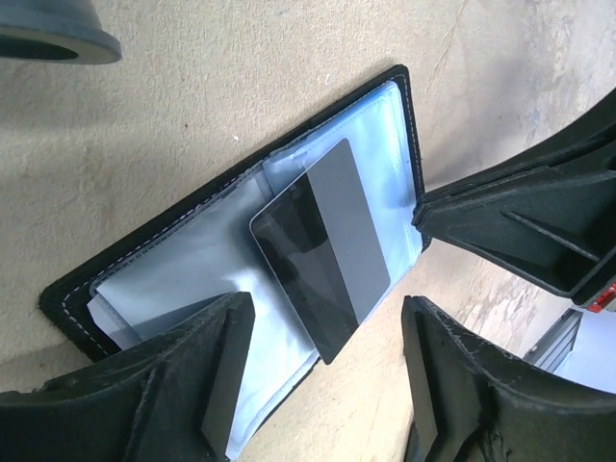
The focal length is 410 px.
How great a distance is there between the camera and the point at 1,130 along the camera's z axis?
100mm

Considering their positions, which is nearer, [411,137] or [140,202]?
[140,202]

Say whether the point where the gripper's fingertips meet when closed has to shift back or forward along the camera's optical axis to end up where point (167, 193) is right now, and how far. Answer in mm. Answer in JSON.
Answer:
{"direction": "back", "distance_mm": 19}

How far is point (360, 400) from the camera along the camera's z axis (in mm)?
241

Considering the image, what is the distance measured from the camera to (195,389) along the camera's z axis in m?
0.096

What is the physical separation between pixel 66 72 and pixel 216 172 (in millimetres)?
48

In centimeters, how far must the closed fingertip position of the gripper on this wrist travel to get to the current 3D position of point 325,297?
2.9

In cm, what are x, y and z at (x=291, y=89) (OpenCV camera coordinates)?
(-0.6, -5.0, 14.9)

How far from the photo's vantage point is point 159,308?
0.132m

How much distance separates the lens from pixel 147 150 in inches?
4.81

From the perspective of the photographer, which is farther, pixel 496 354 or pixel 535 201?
pixel 535 201

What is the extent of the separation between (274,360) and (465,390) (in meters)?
0.113

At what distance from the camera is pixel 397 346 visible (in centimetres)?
25.4

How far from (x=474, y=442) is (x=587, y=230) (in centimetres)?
15.0

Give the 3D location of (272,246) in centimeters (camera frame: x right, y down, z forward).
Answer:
(-1.2, 0.6, 14.8)

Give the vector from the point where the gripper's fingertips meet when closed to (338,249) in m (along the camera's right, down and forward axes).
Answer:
(0.007, -0.018, 0.025)

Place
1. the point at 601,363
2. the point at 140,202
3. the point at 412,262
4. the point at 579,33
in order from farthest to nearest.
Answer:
the point at 601,363, the point at 579,33, the point at 412,262, the point at 140,202

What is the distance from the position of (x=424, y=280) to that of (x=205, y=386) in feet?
0.596

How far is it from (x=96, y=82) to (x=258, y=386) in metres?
0.124

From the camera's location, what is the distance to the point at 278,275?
15.4 cm

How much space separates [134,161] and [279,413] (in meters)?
0.132

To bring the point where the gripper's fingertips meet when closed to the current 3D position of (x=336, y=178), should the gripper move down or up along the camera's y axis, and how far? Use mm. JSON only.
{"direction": "up", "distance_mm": 46}

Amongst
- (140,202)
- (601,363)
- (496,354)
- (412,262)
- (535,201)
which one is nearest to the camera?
(496,354)

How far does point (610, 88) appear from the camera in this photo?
0.438m

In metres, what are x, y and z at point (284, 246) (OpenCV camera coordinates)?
(-0.008, 0.006, 0.152)

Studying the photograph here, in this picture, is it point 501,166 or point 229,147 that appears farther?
point 501,166

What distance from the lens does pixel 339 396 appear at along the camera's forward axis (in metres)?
0.224
